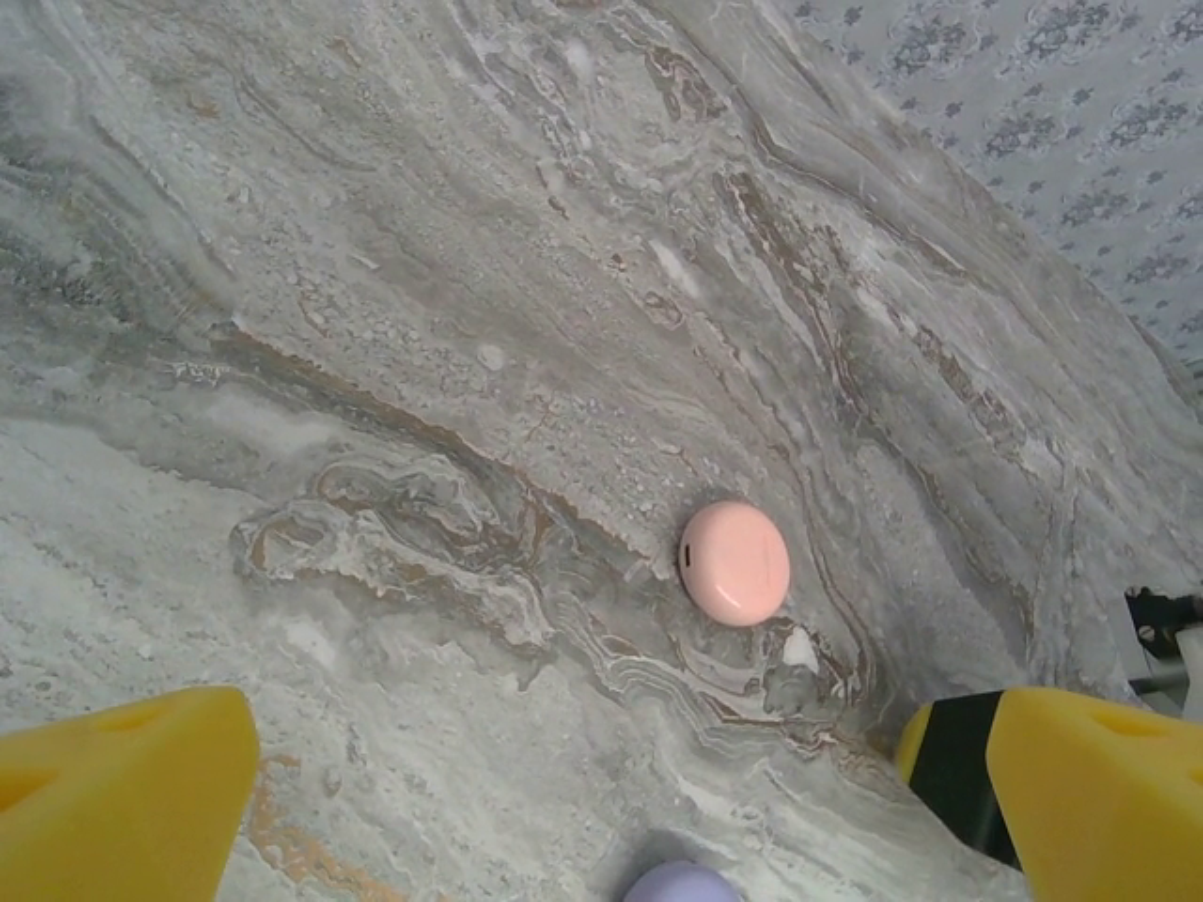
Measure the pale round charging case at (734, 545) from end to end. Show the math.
Physical span ≈ 4.7 cm
Opposite edges: (734, 502), (734, 624)
Span in pixels = 624 − 502 = 122 px
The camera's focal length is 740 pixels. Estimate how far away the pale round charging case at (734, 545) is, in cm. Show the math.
Depth = focal length × physical span ÷ span in pixels = 740 × 4.7 ÷ 122 = 28.5 cm
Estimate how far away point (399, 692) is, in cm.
21.7
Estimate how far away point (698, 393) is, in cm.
32.7
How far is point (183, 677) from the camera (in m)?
0.188
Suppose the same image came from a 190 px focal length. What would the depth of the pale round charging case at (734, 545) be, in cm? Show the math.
Depth = focal length × physical span ÷ span in pixels = 190 × 4.7 ÷ 122 = 7.3 cm
